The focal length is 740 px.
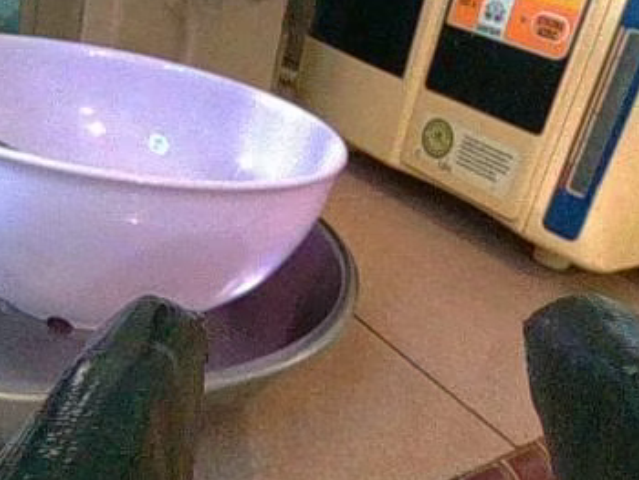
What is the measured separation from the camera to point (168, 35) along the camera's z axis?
1.117 ft

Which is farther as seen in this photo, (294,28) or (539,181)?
(294,28)

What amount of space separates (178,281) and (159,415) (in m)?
0.12

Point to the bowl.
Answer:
(92, 156)

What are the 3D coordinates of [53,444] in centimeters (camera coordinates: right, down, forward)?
(-2.4, 1.9, 6.5)

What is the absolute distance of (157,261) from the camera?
18.6 cm

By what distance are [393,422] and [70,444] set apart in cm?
16.6

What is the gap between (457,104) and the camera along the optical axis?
35.1 cm

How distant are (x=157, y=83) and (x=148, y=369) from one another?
0.745 ft

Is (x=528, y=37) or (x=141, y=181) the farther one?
(x=528, y=37)

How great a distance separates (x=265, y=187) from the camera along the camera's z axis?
18.0 cm

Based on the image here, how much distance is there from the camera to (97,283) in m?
0.19

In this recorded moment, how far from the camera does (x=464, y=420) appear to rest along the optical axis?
0.752 ft

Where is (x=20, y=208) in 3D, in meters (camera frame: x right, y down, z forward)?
(-0.069, -0.007, 0.169)

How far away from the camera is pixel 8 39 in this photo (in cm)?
26.2

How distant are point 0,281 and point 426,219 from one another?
235 millimetres

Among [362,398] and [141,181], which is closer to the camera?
[141,181]

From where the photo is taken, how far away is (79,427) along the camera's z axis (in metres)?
0.07
